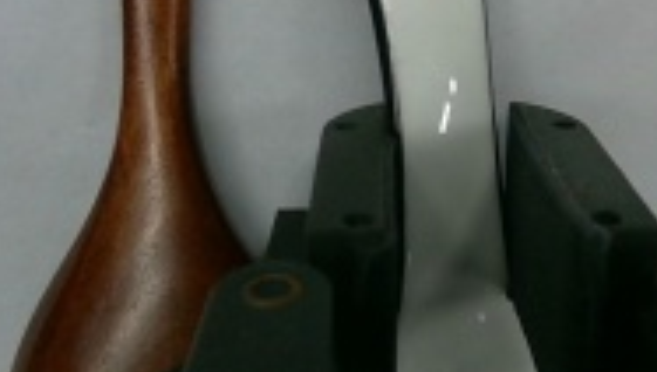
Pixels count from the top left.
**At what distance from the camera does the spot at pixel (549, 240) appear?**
3.0 in.

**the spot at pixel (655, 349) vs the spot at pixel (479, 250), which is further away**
The spot at pixel (479, 250).

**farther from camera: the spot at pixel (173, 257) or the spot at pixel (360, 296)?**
The spot at pixel (173, 257).

